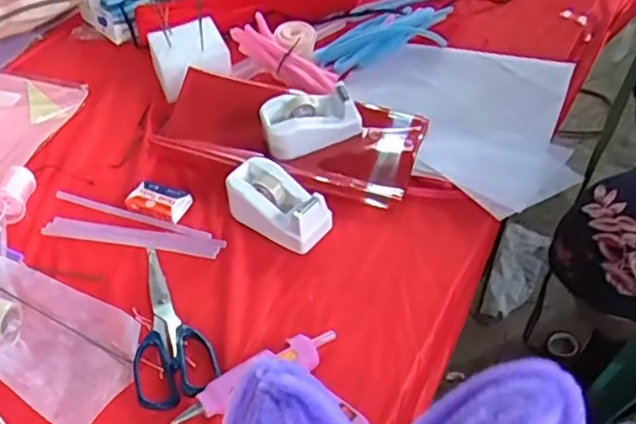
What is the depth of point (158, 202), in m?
0.62
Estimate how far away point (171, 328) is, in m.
0.54
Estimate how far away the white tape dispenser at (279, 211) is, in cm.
58.9
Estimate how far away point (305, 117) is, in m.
0.62
